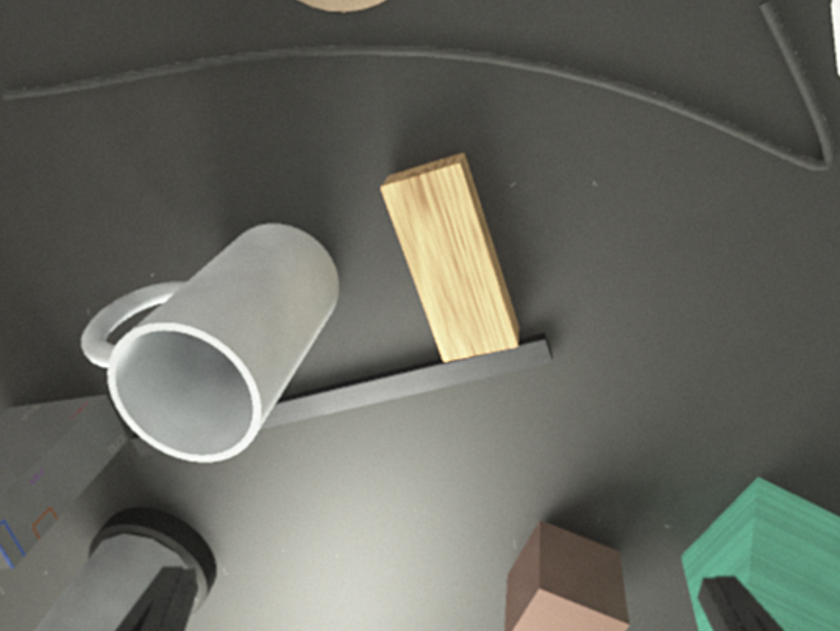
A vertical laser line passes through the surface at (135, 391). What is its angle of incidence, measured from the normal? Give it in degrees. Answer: about 90 degrees
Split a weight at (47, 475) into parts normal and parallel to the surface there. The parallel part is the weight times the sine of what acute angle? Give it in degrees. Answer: about 90 degrees
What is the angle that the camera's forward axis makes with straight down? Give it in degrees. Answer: about 29 degrees
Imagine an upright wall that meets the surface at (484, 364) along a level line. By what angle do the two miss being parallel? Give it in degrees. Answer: about 89 degrees
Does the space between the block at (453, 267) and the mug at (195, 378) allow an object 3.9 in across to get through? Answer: no
